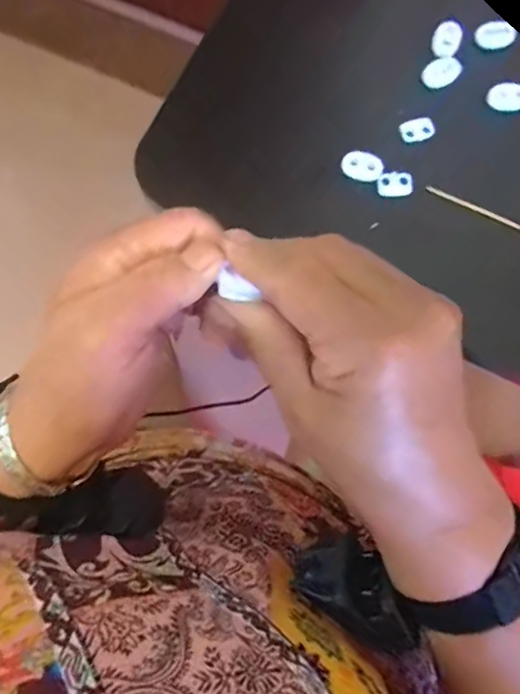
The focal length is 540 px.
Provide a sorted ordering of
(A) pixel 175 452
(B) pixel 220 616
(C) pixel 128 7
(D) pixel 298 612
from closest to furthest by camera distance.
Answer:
(B) pixel 220 616, (D) pixel 298 612, (A) pixel 175 452, (C) pixel 128 7

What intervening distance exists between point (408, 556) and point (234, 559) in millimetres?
95

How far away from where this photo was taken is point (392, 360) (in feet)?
0.57

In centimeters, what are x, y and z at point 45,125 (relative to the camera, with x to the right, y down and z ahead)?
(-57.7, -59.5, 145.9)

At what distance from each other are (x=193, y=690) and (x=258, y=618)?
1.78 inches

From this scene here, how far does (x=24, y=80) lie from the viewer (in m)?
1.39

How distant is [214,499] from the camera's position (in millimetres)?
321

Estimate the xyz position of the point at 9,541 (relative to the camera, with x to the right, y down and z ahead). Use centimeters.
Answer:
(-10.9, 8.4, 23.5)

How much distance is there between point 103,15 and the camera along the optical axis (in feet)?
4.24

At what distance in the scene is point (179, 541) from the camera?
0.28 m

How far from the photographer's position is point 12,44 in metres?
1.32

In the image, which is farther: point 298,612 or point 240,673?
point 298,612

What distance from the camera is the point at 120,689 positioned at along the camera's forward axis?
7.09 inches

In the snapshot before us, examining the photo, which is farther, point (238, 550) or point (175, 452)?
point (175, 452)

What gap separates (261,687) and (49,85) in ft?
5.18

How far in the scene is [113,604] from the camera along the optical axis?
0.21m

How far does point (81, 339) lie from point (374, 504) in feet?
0.40

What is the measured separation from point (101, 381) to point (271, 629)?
0.393 ft

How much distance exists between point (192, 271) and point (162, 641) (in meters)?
0.14

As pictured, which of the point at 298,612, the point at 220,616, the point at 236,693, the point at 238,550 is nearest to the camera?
the point at 236,693

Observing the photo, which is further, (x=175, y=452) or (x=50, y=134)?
(x=50, y=134)

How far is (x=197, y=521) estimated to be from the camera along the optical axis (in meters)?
0.30

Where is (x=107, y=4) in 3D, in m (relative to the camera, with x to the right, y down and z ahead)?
(-0.366, -0.824, 1.304)
